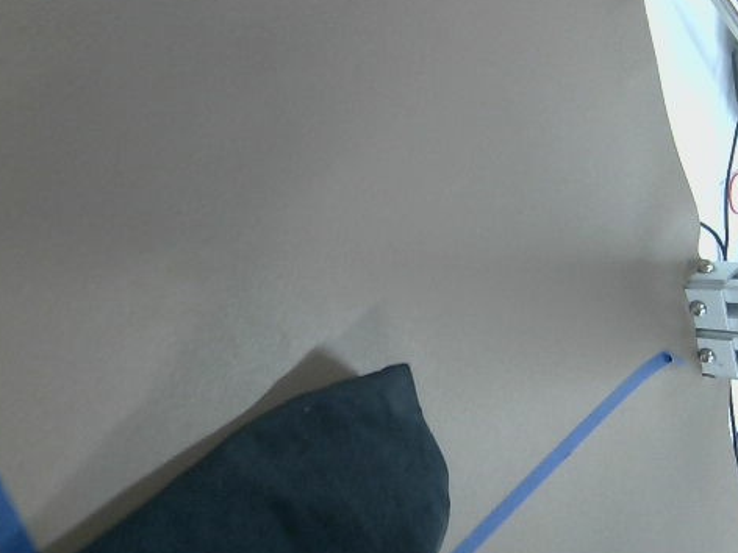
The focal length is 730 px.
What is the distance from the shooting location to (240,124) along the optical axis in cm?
26.0

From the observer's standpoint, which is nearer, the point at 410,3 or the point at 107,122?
the point at 107,122

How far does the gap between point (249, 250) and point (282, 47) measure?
0.253ft

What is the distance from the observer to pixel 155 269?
24.0 centimetres

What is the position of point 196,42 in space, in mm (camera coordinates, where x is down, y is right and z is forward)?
(-81, -59, 248)

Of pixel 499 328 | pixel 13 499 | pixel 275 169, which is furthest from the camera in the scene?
pixel 499 328

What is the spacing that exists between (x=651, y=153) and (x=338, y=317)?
0.797 ft

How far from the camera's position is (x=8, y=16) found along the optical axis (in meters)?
0.21

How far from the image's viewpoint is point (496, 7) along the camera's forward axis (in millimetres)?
345

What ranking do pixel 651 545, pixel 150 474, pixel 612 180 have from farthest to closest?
pixel 651 545
pixel 612 180
pixel 150 474

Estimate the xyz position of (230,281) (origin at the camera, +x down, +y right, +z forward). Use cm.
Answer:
(0.2, -4.9, 25.8)

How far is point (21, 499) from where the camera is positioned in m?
0.21

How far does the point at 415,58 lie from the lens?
31.3 cm

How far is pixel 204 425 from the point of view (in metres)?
0.25

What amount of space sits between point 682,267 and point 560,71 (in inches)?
6.17

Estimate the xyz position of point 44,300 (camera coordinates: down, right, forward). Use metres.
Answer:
(0.007, -0.099, 0.217)

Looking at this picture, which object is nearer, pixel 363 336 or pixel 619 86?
pixel 363 336

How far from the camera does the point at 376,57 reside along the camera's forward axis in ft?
0.98

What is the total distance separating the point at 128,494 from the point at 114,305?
0.06 meters

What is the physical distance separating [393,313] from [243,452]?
0.09 metres

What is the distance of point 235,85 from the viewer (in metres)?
0.26

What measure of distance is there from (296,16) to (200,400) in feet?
0.48

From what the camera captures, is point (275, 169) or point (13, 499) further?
point (275, 169)
